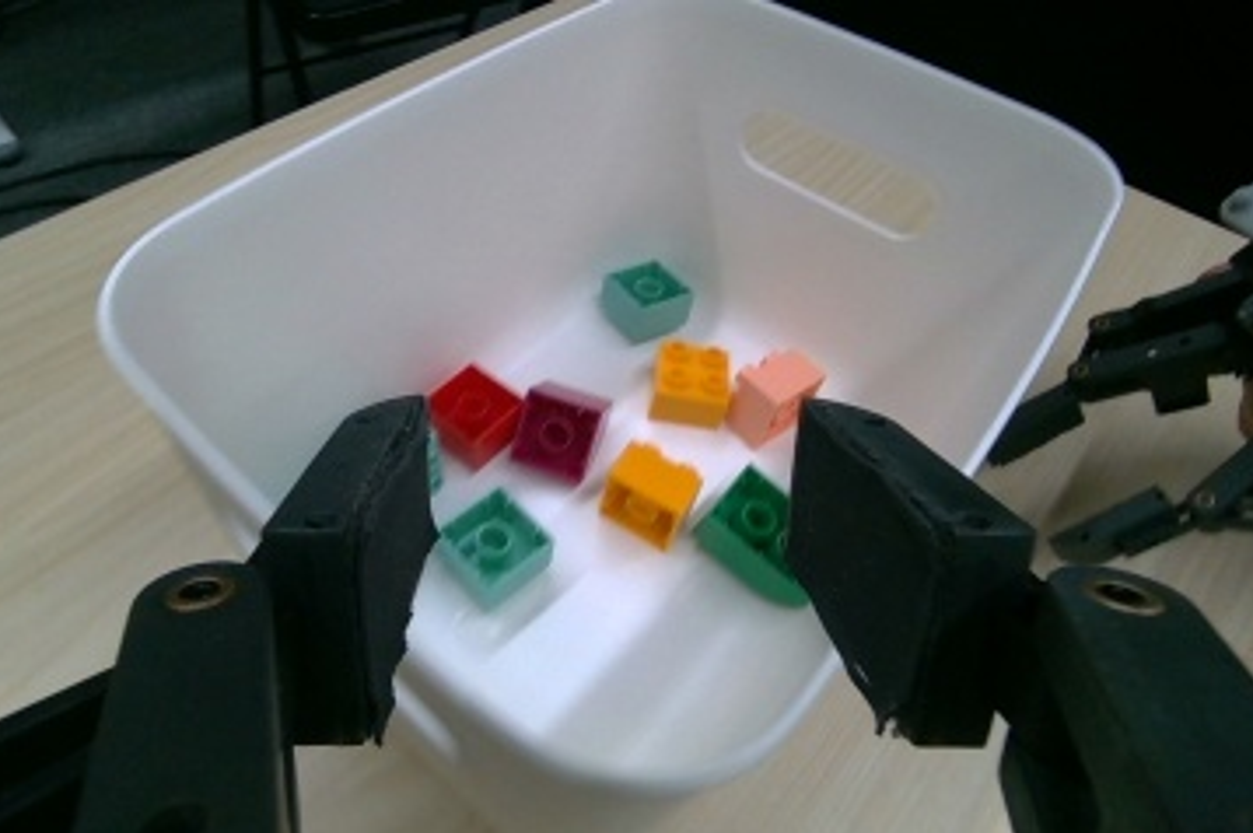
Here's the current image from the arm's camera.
Measure the width of the teal block at (495, 547) from the image.
A: 1.3 cm B: 3.3 cm C: 2.1 cm
B

Give the depth of the teal block at (495, 547) relative to the camera.
A: 28.2 cm B: 85.9 cm C: 49.2 cm D: 149.8 cm
A

